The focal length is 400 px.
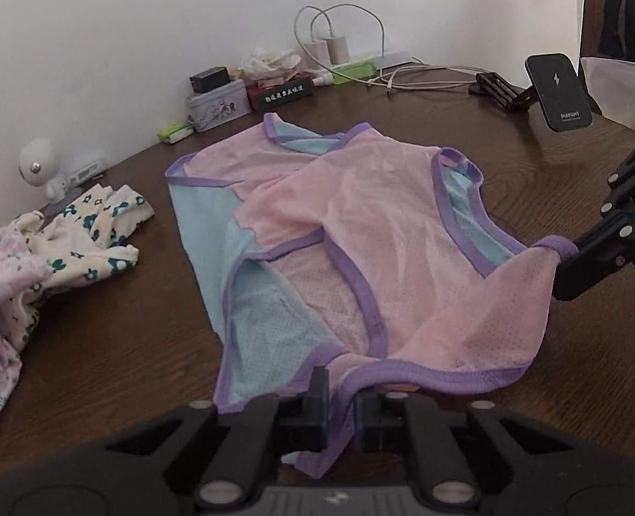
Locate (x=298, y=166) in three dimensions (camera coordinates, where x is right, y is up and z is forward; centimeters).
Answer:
(-2.2, 10.0, 42.5)

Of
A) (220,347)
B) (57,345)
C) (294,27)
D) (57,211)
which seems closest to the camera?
(220,347)

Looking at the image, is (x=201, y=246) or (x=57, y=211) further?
(x=57, y=211)

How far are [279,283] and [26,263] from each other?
21.9 centimetres

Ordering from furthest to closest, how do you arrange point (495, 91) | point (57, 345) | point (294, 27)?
point (294, 27) → point (495, 91) → point (57, 345)

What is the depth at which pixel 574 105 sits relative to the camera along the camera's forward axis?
1.093ft

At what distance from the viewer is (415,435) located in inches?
2.96

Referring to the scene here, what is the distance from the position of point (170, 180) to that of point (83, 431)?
34.8 centimetres

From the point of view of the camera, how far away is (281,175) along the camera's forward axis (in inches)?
16.43

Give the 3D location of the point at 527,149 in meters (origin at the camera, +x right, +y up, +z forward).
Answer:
(0.217, 0.118, 0.363)

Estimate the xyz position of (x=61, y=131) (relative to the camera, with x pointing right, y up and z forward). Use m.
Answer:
(-0.476, 0.241, 0.597)

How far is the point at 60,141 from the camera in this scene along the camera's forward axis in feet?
1.985

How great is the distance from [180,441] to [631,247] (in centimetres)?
18.1

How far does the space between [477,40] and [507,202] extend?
77.6cm

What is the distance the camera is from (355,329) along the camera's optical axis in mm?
231

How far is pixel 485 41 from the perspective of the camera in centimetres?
84.2

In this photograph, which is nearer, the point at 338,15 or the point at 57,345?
the point at 57,345

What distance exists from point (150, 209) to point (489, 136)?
1.284 feet

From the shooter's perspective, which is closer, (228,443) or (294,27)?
(228,443)

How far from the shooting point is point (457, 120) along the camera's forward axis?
17.70 inches

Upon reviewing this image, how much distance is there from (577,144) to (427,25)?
58.3 cm

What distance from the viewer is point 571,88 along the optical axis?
1.090ft

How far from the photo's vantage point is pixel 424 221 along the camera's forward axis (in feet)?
0.946
